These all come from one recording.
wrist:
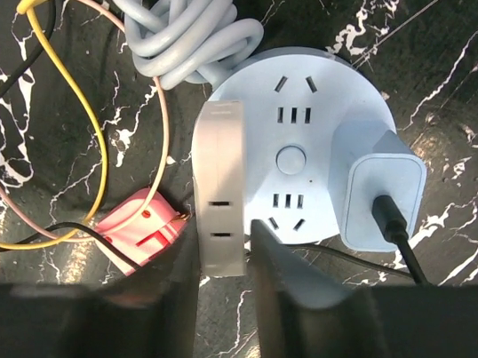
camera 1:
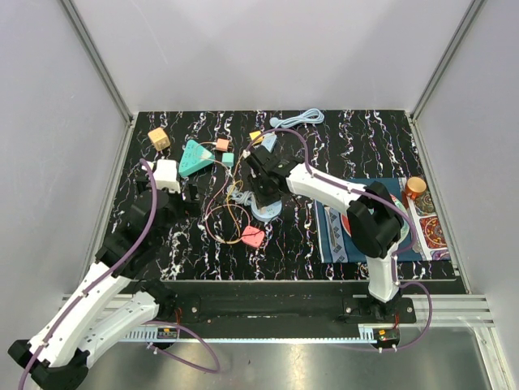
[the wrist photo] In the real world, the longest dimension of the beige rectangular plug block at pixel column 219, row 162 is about 67 millimeters.
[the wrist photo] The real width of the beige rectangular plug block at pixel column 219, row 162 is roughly 17 millimeters.
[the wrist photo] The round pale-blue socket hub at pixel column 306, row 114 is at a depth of 161 millimeters.
